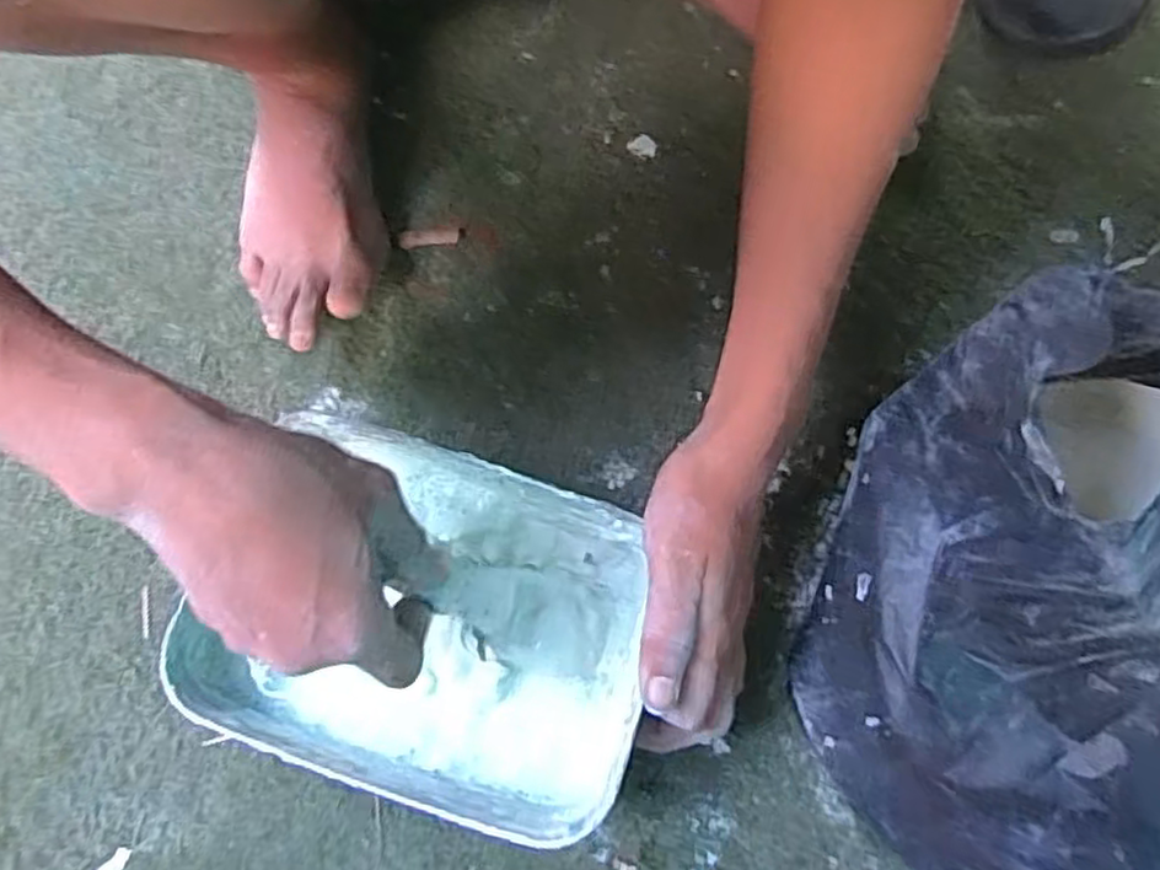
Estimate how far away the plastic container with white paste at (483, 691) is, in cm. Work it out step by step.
Endpoints: (176, 607), (624, 776)
True span ≈ 21.7 cm
Span in the image = √((624 − 176)² + (776 − 607)²) = 479 px
Focal length ≈ 850 px
Depth = focal length × true span / span in the image = 850 × 21.7 / 479 = 38.5 cm
